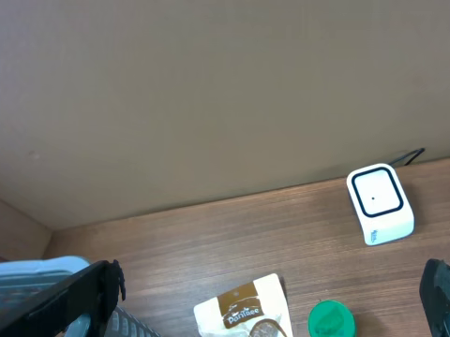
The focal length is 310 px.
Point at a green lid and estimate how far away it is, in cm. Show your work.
Position in the image: (330, 316)
Edges: (308, 318), (353, 318)
Span in pixels = 353 - 308 = 45 px
Real span ≈ 6.3 cm
Depth = focal length · real span / span in pixels = 310 · 6.3 / 45 = 43.4 cm
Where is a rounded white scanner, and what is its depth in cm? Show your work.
Position in the image: (382, 207)
Edges: (369, 166), (393, 239)
Span in pixels = √((393 - 369)² + (239 - 166)²) = 77 px
Real span ≈ 13.7 cm
Depth = focal length · real span / span in pixels = 310 · 13.7 / 77 = 55.2 cm
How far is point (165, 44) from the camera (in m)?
0.444
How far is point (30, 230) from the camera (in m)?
0.751
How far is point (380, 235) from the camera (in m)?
0.535
